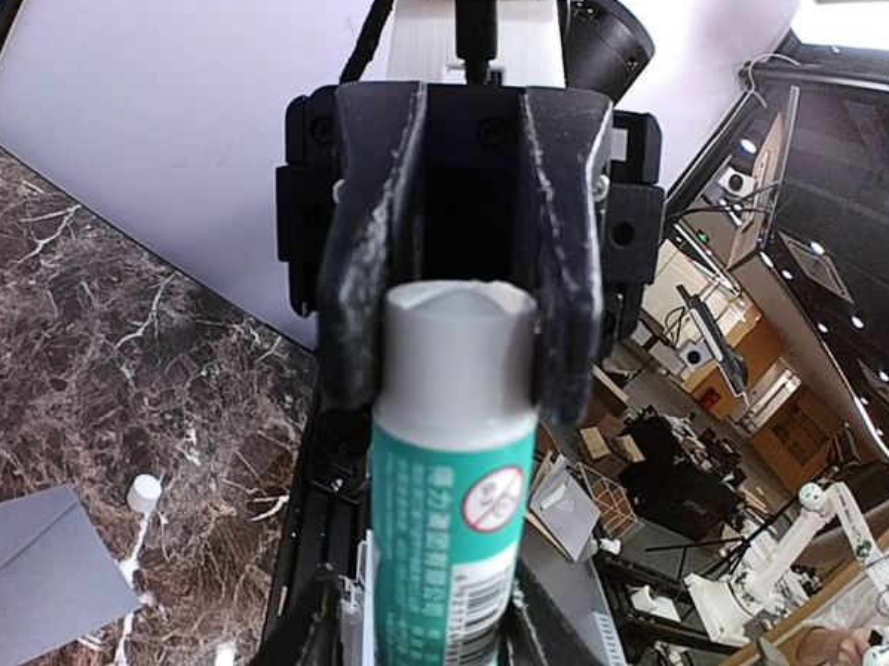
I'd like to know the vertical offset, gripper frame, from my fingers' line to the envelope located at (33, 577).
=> The envelope located at (33, 577) is 6.6in down.
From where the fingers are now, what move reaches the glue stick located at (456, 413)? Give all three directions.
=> Shift 0.1in right, 2.1in up and 0.6in back.
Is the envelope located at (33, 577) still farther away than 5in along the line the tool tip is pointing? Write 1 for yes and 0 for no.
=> 0
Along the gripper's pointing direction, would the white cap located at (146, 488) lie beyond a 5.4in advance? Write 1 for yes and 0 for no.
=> 1
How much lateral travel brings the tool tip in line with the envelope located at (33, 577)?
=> Close to 9.7in left.
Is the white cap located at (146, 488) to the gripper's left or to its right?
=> The answer is left.
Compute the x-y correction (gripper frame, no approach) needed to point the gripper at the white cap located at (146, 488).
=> Go 8.1in left and 6.9in down.
